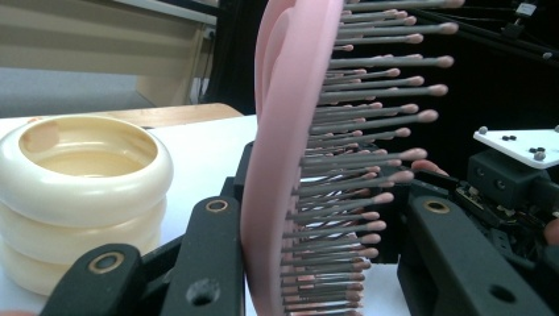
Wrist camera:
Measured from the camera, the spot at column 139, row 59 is 155 centimeters away.
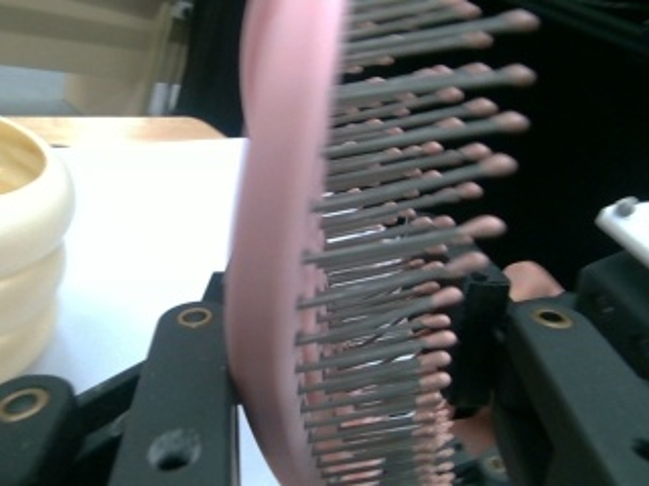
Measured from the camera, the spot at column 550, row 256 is 111 centimeters away.
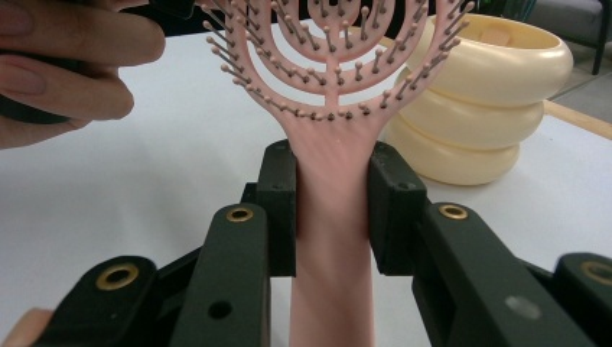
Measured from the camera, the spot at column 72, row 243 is 18 centimeters away.
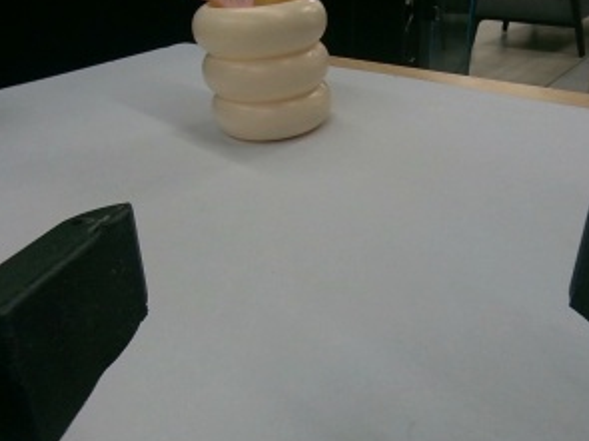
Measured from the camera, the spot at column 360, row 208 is 26 centimeters away.
